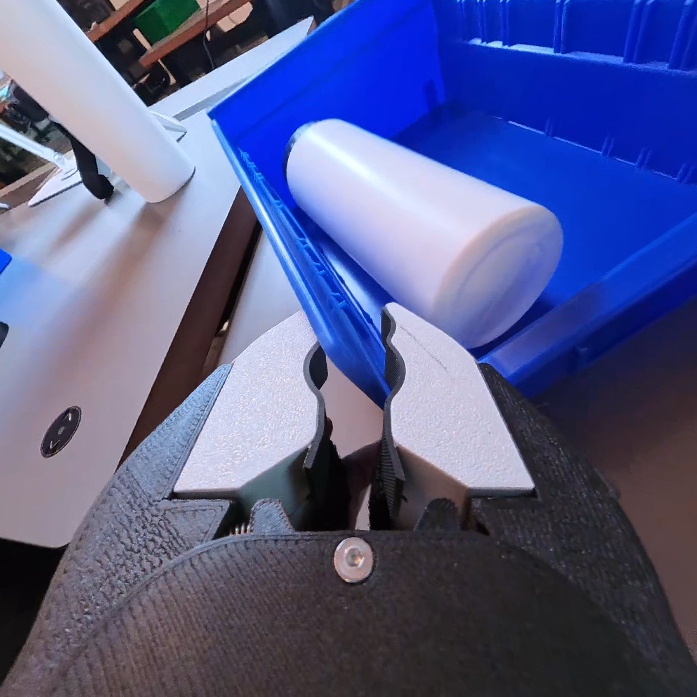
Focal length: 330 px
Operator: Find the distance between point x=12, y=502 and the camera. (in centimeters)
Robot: about 22.4cm
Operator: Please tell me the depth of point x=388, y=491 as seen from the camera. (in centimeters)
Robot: about 14.4cm
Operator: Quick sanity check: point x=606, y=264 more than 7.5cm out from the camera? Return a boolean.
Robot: true
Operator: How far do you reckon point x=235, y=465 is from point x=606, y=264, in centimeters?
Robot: about 19.7cm
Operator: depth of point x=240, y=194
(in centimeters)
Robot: about 31.4cm
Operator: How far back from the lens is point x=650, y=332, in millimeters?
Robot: about 149mm
